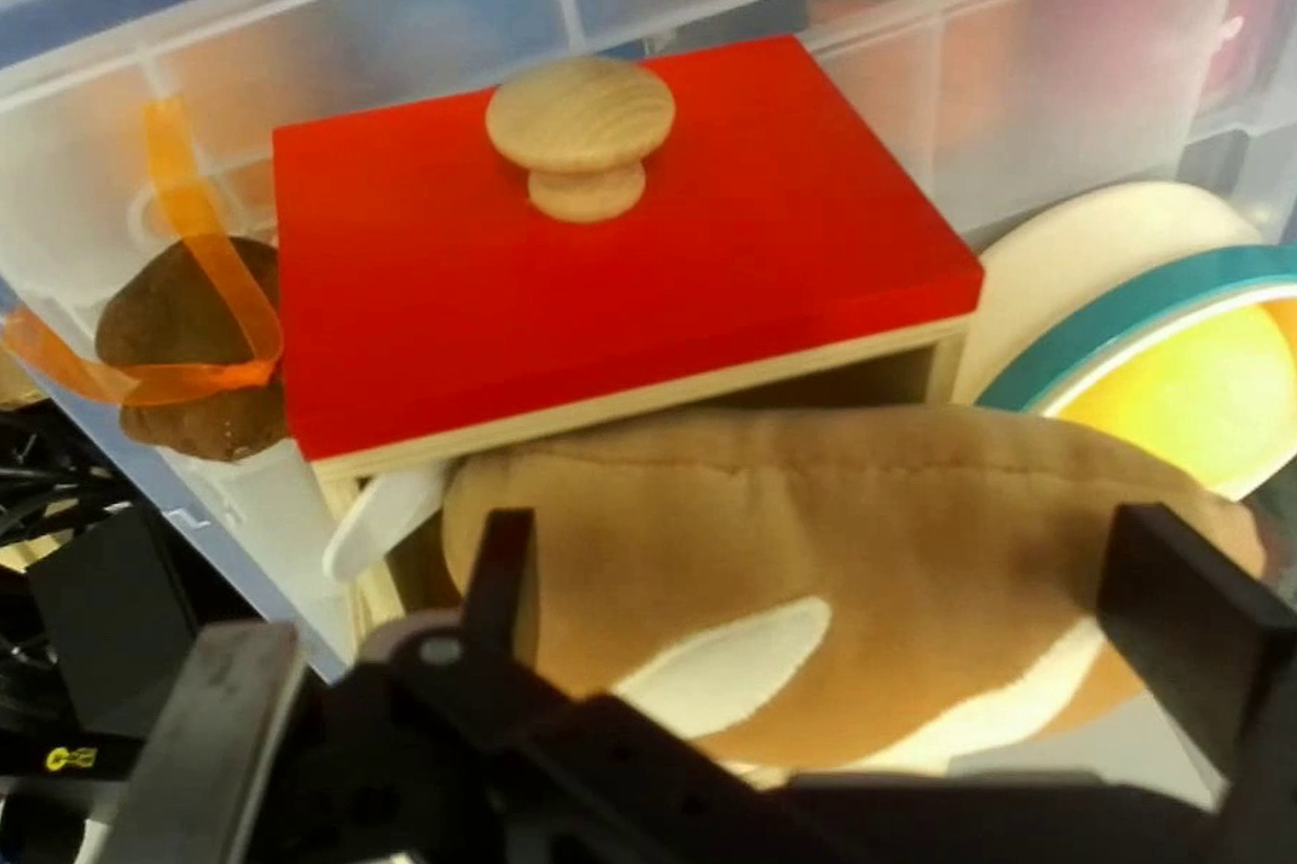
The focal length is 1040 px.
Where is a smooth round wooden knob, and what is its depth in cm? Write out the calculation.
Location: (580, 114)
Edge pixels: (545, 66), (638, 199)
Apparent size = √((638 − 545)² + (199 − 66)²) = 162 px
Physical size ≈ 2.8 cm
Distance from the camera = focal length × physical size ÷ apparent size = 1040 × 2.8 ÷ 162 = 18.0 cm
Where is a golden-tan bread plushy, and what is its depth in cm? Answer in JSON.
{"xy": [820, 570], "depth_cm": 15.7}
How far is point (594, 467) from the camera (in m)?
0.17
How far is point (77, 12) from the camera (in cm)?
19.6
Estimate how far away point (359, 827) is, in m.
0.10
